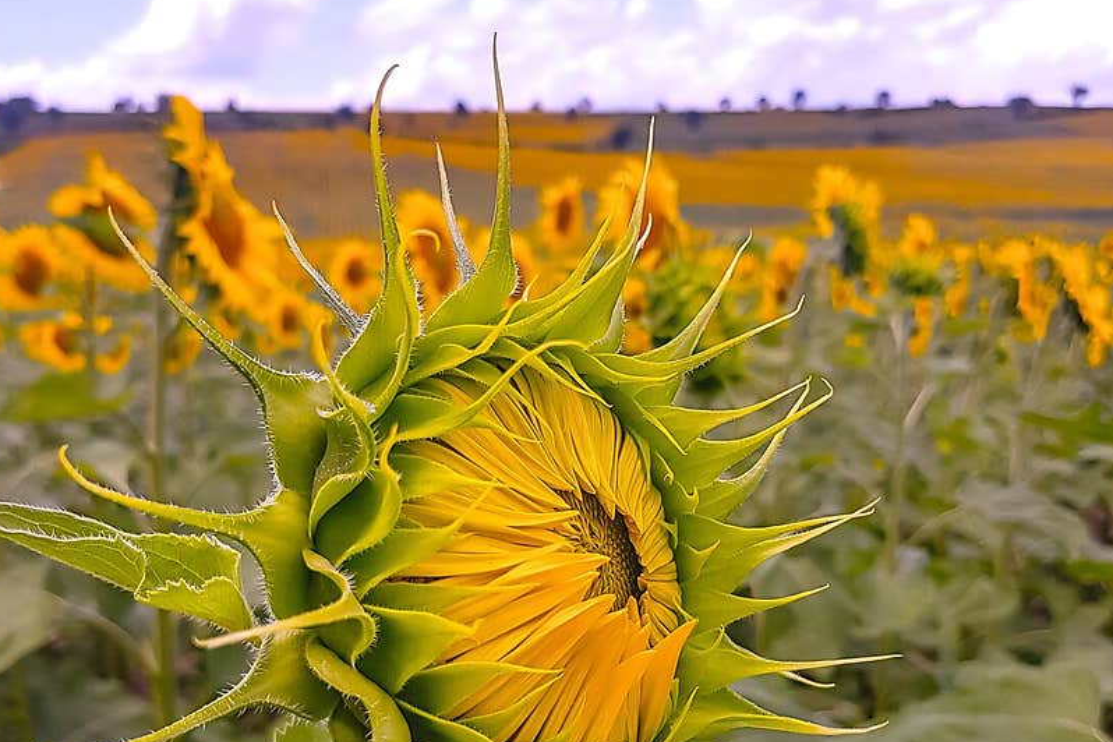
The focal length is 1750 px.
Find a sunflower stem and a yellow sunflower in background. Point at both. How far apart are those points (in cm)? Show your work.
Sunflower stem: pixel (165, 618), depth ~ 92.9 cm
Yellow sunflower in background: pixel (229, 237), depth ~ 107.9 cm
Difference across the image ~ 23.3 cm
Depth difference = 107.9 - 92.9 = 15.0 cm
Total distance = sqrt(difference across the image**2 + depth difference**2) = sqrt(23.3**2 + 15.0**2) = 27.7 cm
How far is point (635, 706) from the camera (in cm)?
44.7
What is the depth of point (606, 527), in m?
0.451
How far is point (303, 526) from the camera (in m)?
0.436
